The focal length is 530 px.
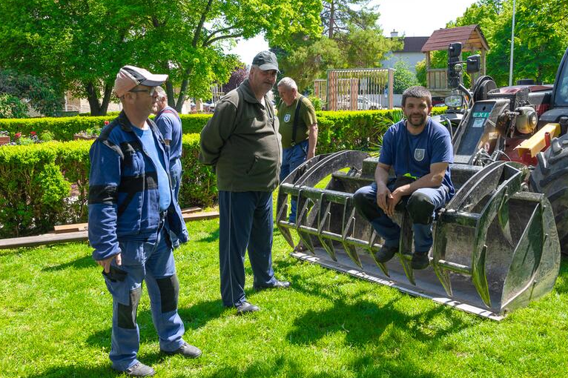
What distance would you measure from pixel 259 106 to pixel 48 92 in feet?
58.7

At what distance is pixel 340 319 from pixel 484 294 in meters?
1.18

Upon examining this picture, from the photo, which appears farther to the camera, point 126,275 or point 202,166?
point 202,166

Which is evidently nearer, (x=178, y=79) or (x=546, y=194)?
(x=546, y=194)

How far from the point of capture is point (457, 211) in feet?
13.0

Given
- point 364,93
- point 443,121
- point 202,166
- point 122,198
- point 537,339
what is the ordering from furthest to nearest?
point 364,93
point 202,166
point 443,121
point 537,339
point 122,198

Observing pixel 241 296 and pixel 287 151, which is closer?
pixel 241 296

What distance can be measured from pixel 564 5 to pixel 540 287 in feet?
32.5

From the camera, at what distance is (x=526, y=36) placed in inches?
508

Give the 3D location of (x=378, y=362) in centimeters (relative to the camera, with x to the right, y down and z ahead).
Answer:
(67, 122, 379)

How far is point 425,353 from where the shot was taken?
3.88 metres

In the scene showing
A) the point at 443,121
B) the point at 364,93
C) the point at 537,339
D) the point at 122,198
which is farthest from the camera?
the point at 364,93

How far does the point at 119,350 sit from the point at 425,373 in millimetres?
2080

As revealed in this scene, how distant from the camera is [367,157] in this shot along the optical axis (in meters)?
5.81

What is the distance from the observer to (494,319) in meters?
3.88

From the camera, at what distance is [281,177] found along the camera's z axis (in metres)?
7.39

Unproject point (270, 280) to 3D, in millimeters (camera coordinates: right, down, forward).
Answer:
(-132, 882, 5175)

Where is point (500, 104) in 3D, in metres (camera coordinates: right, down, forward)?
(2.45, -0.95, 5.97)

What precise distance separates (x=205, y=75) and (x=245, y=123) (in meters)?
18.2

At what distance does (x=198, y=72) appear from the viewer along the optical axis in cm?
2125

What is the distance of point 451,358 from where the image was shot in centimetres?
379

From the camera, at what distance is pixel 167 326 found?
152 inches

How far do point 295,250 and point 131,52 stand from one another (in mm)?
17415
